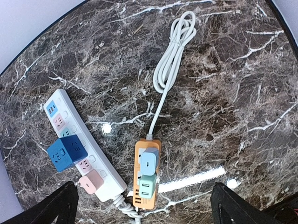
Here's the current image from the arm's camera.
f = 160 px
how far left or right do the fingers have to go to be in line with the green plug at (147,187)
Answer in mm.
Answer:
Right: 4 millimetres
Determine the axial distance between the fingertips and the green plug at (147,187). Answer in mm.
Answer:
121 millimetres
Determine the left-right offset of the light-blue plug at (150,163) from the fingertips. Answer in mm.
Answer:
Right: 9 millimetres
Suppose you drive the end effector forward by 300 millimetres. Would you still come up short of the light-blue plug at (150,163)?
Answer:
No
